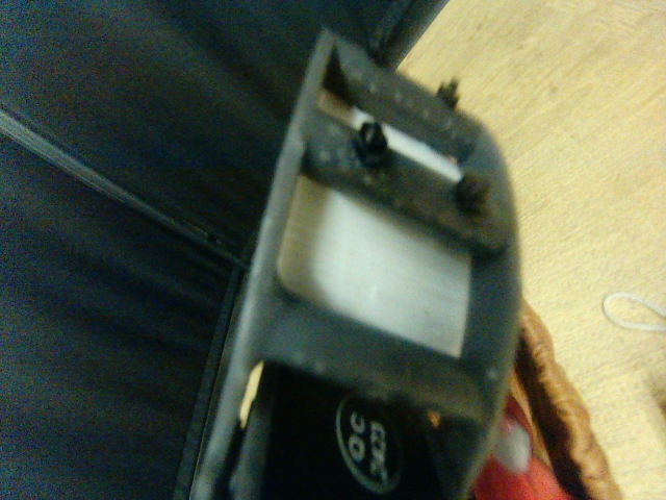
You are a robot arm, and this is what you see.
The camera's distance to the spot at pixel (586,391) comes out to 0.152 m.
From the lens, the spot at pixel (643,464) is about 0.124 m away.
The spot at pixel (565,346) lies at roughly 0.164 m from the camera.
